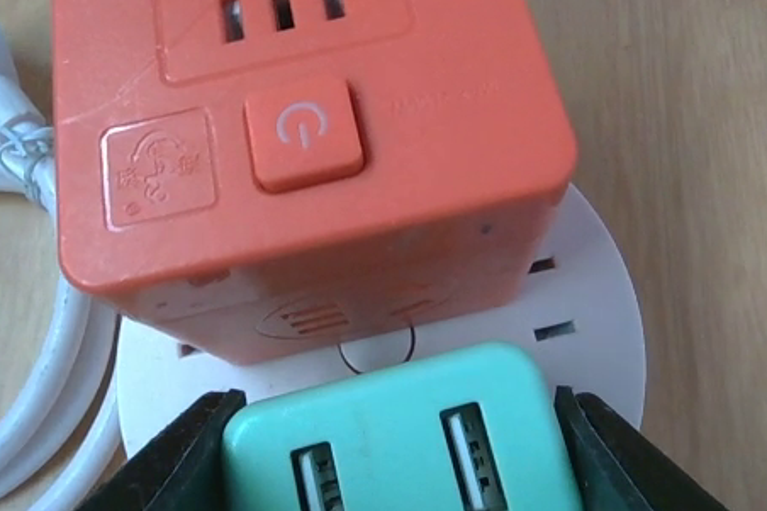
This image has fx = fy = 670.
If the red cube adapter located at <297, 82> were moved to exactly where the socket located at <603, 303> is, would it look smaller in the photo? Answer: Yes
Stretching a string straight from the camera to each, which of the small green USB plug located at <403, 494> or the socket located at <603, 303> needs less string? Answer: The small green USB plug
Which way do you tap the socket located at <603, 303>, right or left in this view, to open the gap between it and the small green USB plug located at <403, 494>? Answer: Right
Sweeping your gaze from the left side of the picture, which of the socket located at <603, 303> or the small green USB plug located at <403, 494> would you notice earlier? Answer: The small green USB plug
